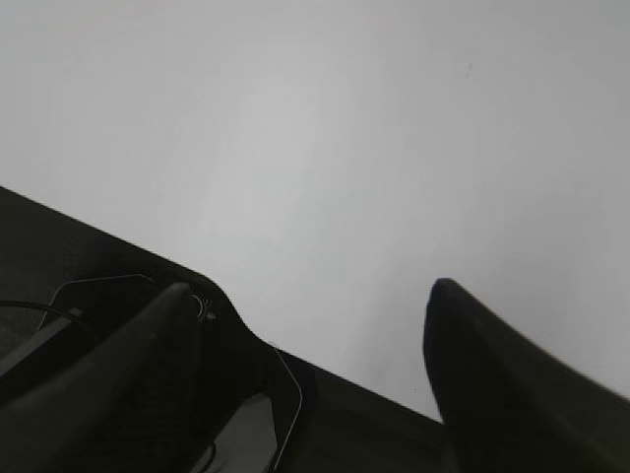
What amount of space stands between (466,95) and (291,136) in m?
0.121

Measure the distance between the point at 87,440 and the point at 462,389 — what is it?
6.8 centimetres

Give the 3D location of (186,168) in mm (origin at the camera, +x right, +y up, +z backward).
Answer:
(-90, 35, -333)

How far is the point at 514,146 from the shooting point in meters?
0.324

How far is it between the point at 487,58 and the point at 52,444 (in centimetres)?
33.6

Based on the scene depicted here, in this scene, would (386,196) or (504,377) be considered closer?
(504,377)

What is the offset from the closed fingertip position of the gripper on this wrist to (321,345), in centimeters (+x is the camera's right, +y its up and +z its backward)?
(0.4, -5.8, -19.8)

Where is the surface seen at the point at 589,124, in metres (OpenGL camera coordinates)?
(0.180, 0.062, -0.322)

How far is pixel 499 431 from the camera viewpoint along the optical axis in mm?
80

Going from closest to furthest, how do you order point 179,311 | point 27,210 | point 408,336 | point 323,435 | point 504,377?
point 504,377
point 179,311
point 408,336
point 323,435
point 27,210

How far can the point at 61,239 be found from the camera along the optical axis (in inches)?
40.59

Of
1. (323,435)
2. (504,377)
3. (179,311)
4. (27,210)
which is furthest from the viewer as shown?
(27,210)

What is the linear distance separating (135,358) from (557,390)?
69mm

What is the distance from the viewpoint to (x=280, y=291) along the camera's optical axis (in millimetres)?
324

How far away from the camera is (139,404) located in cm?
8.6

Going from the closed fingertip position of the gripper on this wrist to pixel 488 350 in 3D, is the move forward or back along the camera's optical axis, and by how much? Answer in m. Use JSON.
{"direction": "back", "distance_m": 0.035}

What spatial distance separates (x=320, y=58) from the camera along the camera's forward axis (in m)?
0.335

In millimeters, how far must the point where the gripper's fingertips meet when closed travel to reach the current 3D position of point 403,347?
212

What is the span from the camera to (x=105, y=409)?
0.072 m

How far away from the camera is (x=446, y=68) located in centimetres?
33.0

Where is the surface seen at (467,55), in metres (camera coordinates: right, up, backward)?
(0.102, 0.110, -0.330)

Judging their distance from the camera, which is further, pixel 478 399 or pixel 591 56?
pixel 591 56

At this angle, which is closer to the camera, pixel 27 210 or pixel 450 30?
pixel 450 30

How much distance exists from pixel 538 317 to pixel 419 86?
0.561 ft

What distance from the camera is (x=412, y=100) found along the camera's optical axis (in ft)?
1.080

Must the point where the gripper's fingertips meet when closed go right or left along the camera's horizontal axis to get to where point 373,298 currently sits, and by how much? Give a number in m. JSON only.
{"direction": "right", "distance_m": 0.038}

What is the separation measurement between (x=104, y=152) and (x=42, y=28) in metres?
0.101
